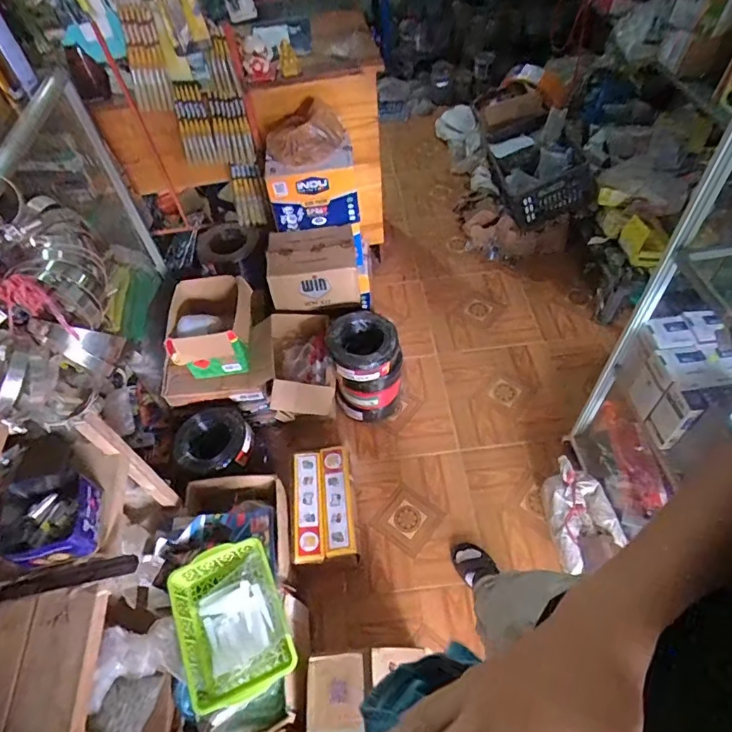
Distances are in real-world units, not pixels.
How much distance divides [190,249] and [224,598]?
1422 mm

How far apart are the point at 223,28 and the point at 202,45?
92 mm

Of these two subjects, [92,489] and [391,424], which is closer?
[92,489]

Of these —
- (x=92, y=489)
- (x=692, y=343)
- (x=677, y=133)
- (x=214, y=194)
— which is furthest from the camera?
(x=214, y=194)

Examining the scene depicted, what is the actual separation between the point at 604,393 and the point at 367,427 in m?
0.723

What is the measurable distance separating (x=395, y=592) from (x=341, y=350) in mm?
679

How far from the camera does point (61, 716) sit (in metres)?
0.761

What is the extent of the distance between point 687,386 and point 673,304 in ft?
0.600

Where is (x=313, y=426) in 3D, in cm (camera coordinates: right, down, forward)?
(-17.4, 20.0, 165.2)

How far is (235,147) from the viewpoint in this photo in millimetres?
1596

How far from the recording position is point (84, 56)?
1.401 meters

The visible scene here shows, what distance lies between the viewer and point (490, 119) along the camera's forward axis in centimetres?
232.3

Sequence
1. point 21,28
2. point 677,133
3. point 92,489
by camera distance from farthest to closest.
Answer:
point 677,133
point 21,28
point 92,489

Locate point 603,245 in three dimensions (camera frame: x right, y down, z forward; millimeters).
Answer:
(885, -449, 1858)

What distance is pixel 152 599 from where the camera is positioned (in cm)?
112.1

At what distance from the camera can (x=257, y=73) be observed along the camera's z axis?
149.1 cm

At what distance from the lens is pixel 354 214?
1619 mm

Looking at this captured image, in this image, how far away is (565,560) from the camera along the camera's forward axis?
1.268m

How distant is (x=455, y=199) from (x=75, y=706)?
80.63 inches

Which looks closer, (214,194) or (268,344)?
(268,344)

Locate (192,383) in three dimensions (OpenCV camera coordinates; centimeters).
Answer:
(-52.7, 5.3, 151.8)

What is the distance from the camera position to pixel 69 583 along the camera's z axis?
85.2 centimetres

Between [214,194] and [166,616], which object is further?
[214,194]
